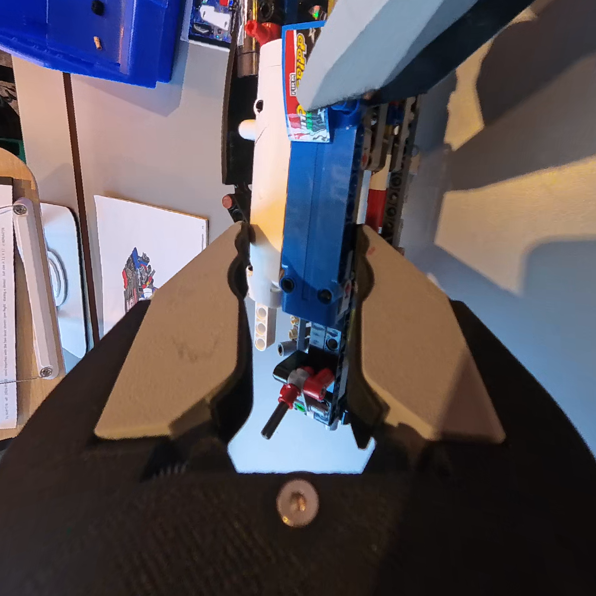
Q1. What depth does the camera see the spot at pixel x=356, y=106 at?
A1. about 10.2 centimeters

Q2. Out of the lego model near x=314, y=204 and the tabletop near x=561, y=294, which one is the farther away?
A2. the tabletop

Q3. How far away from the viewer does the spot at pixel x=59, y=318 sit?
A3. about 55.9 centimeters

Q4. How much distance separates the camera from the spot at pixel x=6, y=407?
A4. about 43.0 centimeters

Q5. Find the distance between the spot at pixel x=93, y=122 and the camera.
A5. about 39.5 centimeters

Q6. I'd like the distance from the camera to the spot at pixel x=351, y=123.
A6. about 10.4 centimeters

Q7. Who's closer to the camera, the spot at pixel x=317, y=347 or the spot at pixel x=12, y=112?
A7. the spot at pixel x=317, y=347

Q8. Any idea how far the tabletop near x=561, y=294 is from the spot at pixel x=12, y=112?
A8. about 209.3 centimeters

